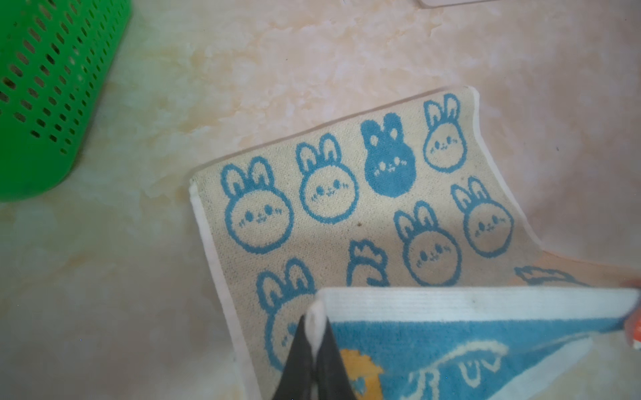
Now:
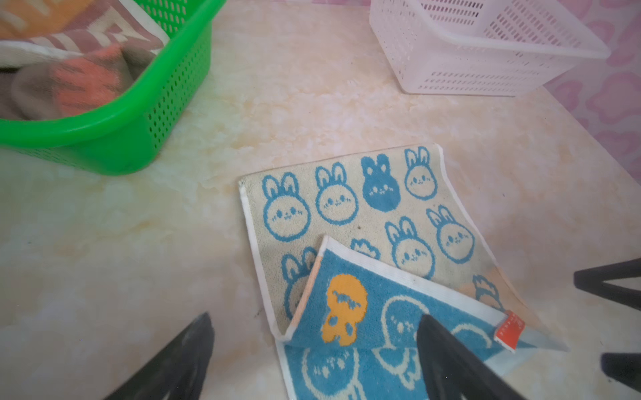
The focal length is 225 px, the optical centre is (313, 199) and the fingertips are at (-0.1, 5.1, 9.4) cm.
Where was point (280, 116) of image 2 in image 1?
[244, 72]
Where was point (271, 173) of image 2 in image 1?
[233, 161]
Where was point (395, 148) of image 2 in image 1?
[409, 101]
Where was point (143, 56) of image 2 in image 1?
out of view
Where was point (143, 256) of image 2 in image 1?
[82, 303]
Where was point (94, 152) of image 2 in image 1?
out of view
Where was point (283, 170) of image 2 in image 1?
[250, 155]
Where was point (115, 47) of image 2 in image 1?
out of view
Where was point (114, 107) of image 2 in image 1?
out of view
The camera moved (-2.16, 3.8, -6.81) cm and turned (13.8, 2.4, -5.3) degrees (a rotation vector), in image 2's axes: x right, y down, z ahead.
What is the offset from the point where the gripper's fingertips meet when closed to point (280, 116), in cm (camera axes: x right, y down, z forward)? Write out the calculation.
In image 1: (244, 72)
Lens distortion: small
With the camera's turn undone = (244, 72) rotated by (-13.8, -2.4, 5.3) degrees = (250, 129)
Shift in x = 250 - 280 = -30 px
Pixels from centre = 250 - 313 = -63 px
Depth = (focal length * move right - pixels from centre * move ahead) / shift = (225 * (-2.16) - (-63) * (-6.81)) / (-30) = (-486 - 429.03) / (-30) = -915.03 / (-30) = 30.5 cm
Right of the camera: about -4.4 cm
Down from the camera: about -10.5 cm
From the fingertips = (right, down, depth) - fingertips = (-4.4, -10.5, 30.5) - (-0.1, 5.1, 9.4) = (-4.3, -15.6, 21.1) cm
Between the fingers? no
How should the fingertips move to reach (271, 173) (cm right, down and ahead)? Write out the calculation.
In image 1: (233, 161)
Lens distortion: small
With the camera's turn undone = (233, 161) rotated by (-13.8, -2.4, 5.3) degrees = (225, 208)
Shift in x = 225 - 271 = -46 px
Pixels from centre = 225 - 313 = -88 px
Depth = (focal length * move right - pixels from centre * move ahead) / shift = (225 * (-2.16) - (-88) * (-6.81)) / (-46) = (-486 - 599.28) / (-46) = -1085.28 / (-46) = 23.6 cm
Right of the camera: about -4.4 cm
Down from the camera: about -2.5 cm
From the fingertips = (right, down, depth) - fingertips = (-4.4, -2.5, 23.6) - (-0.1, 5.1, 9.4) = (-4.3, -7.6, 14.2) cm
Between the fingers? no
